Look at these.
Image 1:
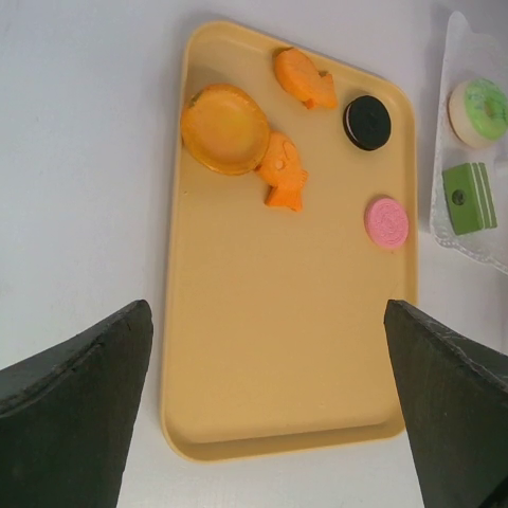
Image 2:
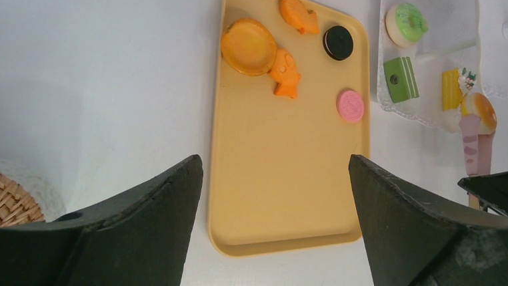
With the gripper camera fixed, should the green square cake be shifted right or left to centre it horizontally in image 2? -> Left
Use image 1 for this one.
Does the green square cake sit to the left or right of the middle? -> Right
